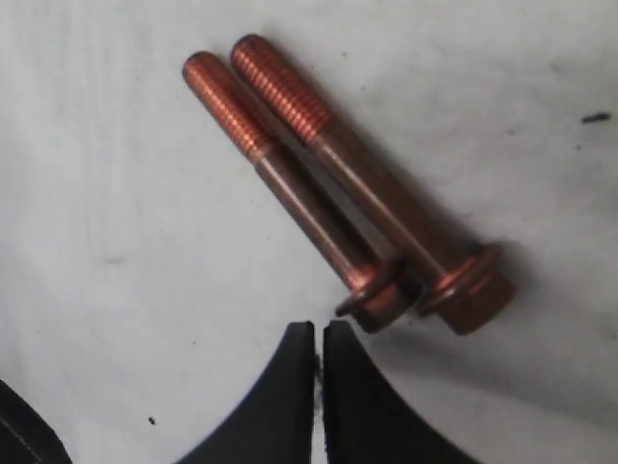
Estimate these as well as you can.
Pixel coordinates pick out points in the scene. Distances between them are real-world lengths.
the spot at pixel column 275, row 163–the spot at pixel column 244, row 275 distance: 4.5 cm
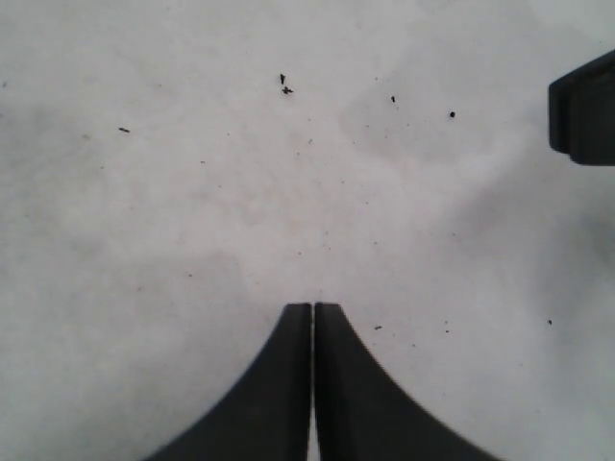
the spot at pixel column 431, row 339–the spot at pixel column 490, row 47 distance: 19.6 cm
